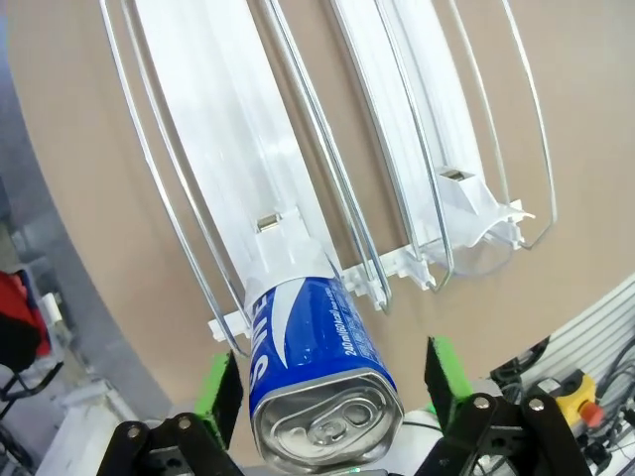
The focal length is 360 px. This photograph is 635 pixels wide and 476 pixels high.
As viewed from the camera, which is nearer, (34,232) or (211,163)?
(211,163)

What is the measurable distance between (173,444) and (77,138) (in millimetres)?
203

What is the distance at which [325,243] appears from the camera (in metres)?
0.23

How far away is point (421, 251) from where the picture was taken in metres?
0.24

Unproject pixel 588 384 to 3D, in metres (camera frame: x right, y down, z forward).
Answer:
(0.482, 0.234, 0.500)

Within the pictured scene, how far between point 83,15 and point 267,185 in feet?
0.59

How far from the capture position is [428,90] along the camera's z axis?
0.21 metres

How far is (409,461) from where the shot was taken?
0.41m

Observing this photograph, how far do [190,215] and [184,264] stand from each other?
0.03 meters

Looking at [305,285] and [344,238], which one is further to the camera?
[344,238]

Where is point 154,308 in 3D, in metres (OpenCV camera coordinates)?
(-0.122, 0.038, 0.235)

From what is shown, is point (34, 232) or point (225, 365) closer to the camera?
point (225, 365)

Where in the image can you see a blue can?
(315, 366)

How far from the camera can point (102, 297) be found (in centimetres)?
22.6

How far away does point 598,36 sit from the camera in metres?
0.21

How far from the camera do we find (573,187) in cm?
25.8

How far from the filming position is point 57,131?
18.3 cm

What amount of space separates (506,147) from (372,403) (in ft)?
0.72
